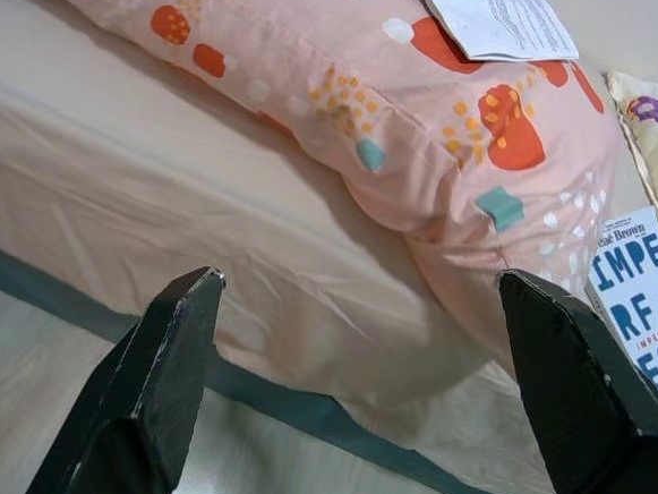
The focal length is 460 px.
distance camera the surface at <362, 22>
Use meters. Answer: Approx. 0.360 m.
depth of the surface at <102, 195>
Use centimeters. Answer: Approx. 40.0 cm.
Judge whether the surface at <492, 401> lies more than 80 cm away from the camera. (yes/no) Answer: No.
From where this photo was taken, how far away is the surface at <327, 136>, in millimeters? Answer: Approx. 375 mm.
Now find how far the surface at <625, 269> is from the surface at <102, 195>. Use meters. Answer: Approx. 0.610 m.
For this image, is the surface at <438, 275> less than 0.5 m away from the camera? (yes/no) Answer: Yes.
